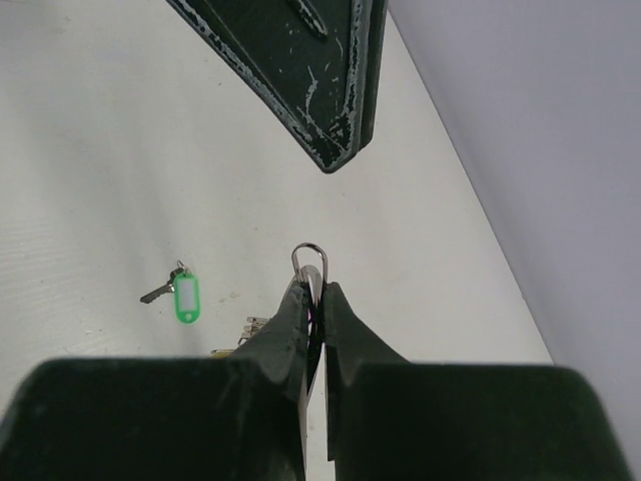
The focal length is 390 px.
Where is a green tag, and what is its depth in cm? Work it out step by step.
Pixel: (185, 283)
Edge pixels: (184, 272), (189, 323)
Size in pixels = √((189 − 184)² + (323 − 272)²) = 51 px
Physical size ≈ 4.9 cm
Distance from the camera = focal length × physical size ÷ size in pixels = 390 × 4.9 ÷ 51 = 37.5 cm
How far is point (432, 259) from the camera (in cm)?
57.6
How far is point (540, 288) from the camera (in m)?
0.671
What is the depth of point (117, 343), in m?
0.326
